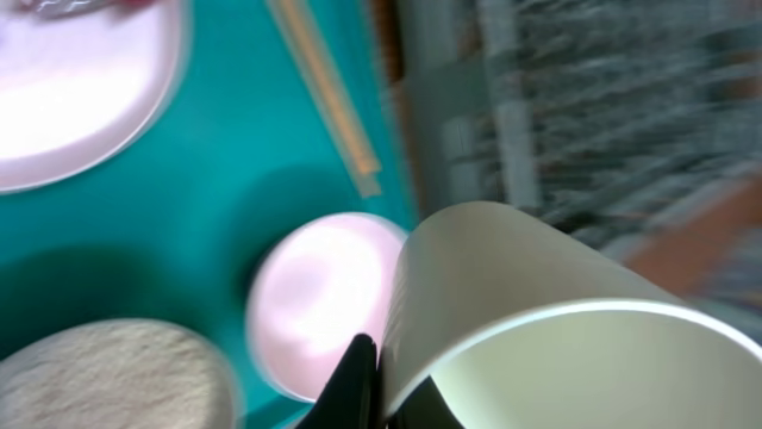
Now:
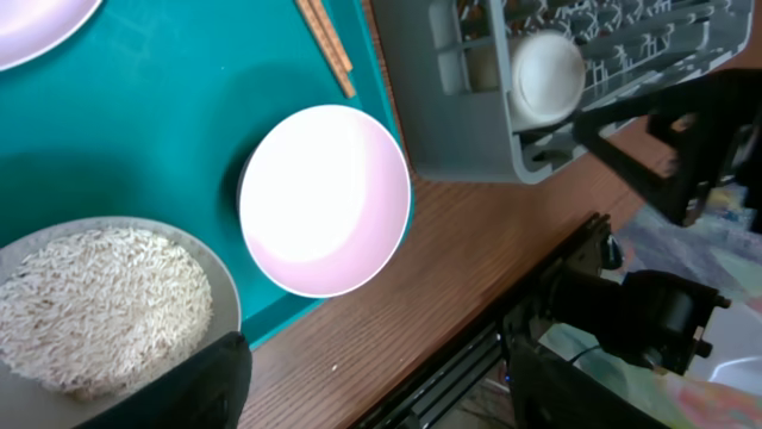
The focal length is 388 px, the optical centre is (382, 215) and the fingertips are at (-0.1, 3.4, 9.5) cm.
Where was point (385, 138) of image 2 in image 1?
[396, 247]
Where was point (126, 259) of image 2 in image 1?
[134, 353]
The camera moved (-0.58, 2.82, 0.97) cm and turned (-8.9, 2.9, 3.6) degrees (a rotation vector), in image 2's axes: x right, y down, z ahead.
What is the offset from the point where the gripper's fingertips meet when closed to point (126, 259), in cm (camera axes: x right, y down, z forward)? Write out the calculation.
Same point in image 1: (134, 353)
Lens distortion: small
With the camera's turn undone = (134, 353) rotated by (8.9, -2.9, -3.6) degrees = (125, 307)
Shift in y = 307 - 259 = 48 px
Pixels from centre = 307 - 215 = 92 px
Depth = (focal length * move down - pixels from centre * move ahead) / shift = (388 * 2.82 - 92 * 0.97) / 48 = (1094.16 - 89.24) / 48 = 1004.92 / 48 = 20.9 cm
Right of the camera: about -14.0 cm
Down from the camera: about 2.4 cm
Offset = (right, down, depth) - fingertips = (-14.0, 2.4, 20.9) - (-0.1, 3.4, 9.5) = (-13.9, -1.0, 11.4) cm
Between the fingers? no
